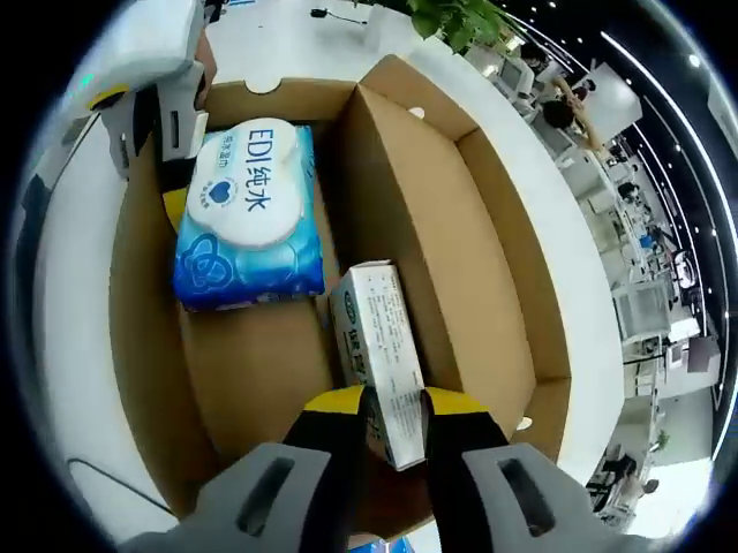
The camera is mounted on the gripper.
What distance is the point at <292, 341> from the camera at?
6.3 inches
What distance is the point at <409, 217> from the camera at?
4.8 inches
What distance is the point at <392, 446> from the camera at?
4.0 inches
What distance is the point at <404, 118> from the camera at?
6.9 inches
What distance is the point at <495, 137> from the camera at?
16.3 inches
What distance is the point at <532, 316> from the camera at?
8.1 inches
